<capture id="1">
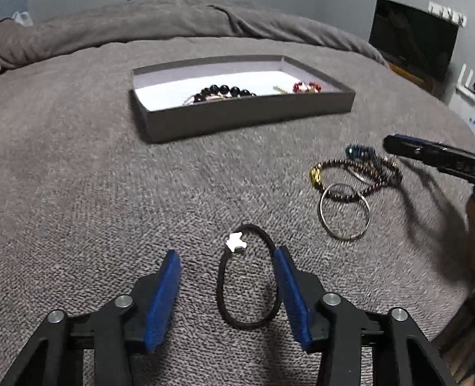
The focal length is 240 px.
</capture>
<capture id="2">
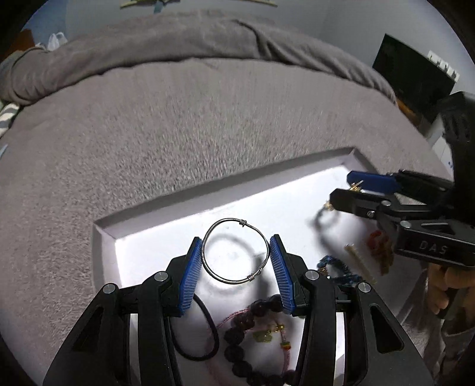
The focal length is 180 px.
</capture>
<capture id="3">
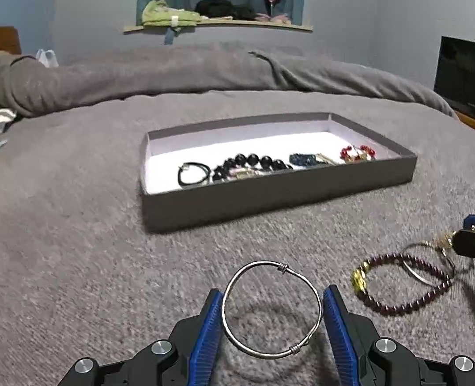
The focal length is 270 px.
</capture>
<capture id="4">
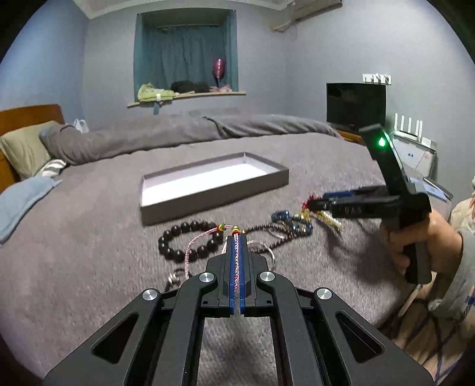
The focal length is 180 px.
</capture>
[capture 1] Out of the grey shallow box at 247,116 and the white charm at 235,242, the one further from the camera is the grey shallow box.
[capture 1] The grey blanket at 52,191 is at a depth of 0.157 metres.
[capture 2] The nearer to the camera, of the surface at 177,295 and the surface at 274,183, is the surface at 177,295.
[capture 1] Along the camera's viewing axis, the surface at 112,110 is 0.273 metres out.
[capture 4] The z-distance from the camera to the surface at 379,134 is 0.144 metres.
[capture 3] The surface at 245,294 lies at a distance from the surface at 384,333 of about 0.083 metres.
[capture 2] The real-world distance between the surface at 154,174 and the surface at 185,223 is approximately 0.066 metres.
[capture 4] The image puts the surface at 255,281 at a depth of 0.079 metres.
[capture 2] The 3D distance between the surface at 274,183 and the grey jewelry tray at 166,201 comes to 0.102 metres.
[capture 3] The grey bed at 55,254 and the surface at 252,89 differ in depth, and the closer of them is the grey bed at 55,254.
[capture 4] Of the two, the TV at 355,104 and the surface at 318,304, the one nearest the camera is the surface at 318,304.
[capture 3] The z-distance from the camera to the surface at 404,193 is 0.246 metres.
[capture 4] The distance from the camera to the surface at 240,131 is 0.902 metres.
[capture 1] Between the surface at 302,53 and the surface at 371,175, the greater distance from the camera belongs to the surface at 302,53.
